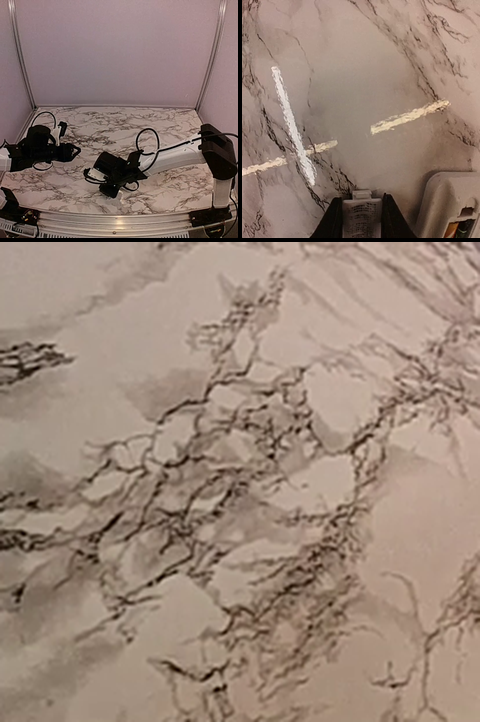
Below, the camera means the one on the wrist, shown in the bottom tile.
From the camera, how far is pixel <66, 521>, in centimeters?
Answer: 28.1
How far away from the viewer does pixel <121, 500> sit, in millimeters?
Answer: 302
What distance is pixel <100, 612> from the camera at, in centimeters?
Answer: 27.1
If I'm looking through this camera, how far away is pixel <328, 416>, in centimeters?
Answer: 42.1
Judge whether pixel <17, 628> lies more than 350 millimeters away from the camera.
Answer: no
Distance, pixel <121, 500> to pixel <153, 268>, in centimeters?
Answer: 14.9
